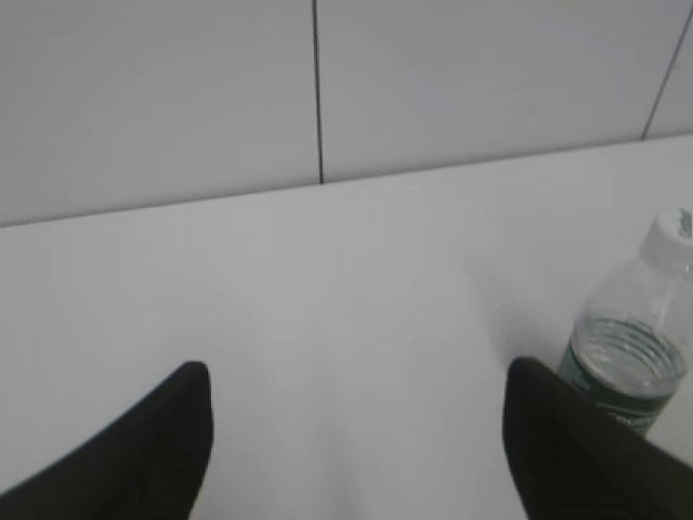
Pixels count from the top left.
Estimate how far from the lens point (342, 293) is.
0.475m.
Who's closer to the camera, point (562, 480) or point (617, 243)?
Point (562, 480).
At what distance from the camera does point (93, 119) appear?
0.530m.
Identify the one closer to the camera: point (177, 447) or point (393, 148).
Point (177, 447).
